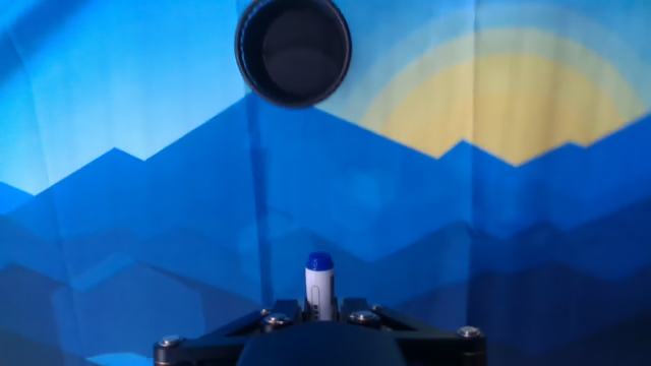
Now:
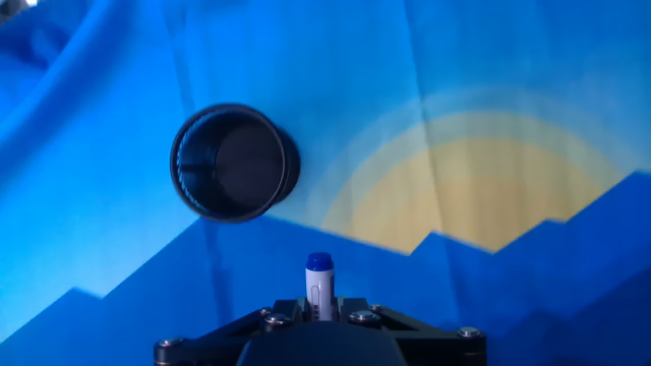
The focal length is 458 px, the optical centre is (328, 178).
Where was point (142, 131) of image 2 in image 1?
out of view
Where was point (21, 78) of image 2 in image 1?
out of view
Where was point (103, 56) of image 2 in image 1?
out of view
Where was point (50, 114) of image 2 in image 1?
out of view
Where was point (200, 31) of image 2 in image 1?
out of view
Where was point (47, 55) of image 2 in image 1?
out of view
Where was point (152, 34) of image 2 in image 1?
out of view
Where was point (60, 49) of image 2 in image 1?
out of view
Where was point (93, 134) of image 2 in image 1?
out of view
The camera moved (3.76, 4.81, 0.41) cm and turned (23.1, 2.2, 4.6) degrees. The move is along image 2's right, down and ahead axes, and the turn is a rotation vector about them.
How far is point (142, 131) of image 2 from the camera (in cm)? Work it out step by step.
Match in image 1: out of view, so can't triangulate
Depth ~ 45.7 cm
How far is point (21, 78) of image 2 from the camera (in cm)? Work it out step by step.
Match in image 1: out of view, so can't triangulate
Depth ~ 44.2 cm
